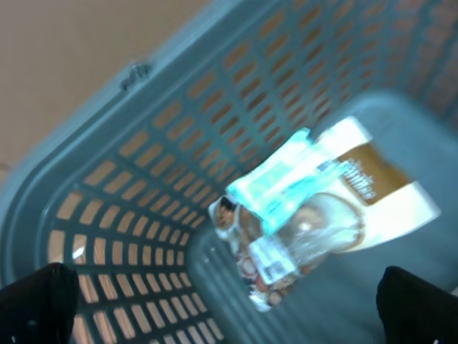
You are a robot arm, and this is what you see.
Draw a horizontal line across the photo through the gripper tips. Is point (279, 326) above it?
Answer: No
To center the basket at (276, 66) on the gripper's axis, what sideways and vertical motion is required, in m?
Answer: Right by 0.051 m and up by 0.034 m
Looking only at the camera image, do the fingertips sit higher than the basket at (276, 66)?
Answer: No
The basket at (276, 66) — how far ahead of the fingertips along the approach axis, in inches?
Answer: ~9.1 in
